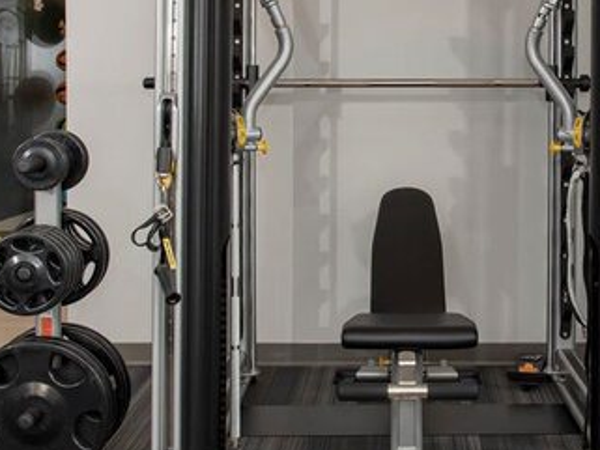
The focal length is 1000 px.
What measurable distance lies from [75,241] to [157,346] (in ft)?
1.62

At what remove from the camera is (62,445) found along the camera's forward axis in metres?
2.92

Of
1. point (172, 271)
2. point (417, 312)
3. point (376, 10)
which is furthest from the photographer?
point (376, 10)

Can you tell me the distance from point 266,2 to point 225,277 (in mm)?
864

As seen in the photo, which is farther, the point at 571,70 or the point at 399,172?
the point at 399,172

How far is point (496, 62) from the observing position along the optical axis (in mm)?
4185

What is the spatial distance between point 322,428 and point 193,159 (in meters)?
0.90

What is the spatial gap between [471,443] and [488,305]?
102 centimetres

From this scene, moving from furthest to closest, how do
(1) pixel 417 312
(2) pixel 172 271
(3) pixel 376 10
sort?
(3) pixel 376 10 > (1) pixel 417 312 > (2) pixel 172 271

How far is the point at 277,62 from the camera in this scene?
3.01 metres

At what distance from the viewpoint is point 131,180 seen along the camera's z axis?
14.3 ft

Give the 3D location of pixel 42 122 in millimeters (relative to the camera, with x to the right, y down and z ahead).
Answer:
(-2379, -961, 9514)

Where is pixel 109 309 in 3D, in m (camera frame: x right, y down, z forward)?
(-0.82, 0.36, 4.43)

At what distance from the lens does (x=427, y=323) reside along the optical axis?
285 centimetres

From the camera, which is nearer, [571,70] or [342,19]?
[571,70]

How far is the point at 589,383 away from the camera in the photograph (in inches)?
111

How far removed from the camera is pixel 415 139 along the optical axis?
424 centimetres

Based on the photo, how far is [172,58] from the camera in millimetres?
2551

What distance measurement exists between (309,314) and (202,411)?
1.67m

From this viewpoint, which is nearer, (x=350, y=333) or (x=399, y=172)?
(x=350, y=333)

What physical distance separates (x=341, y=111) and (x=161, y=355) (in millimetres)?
1891

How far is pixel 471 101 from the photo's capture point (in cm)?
420

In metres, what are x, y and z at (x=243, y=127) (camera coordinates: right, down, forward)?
(-0.16, -0.29, 2.96)
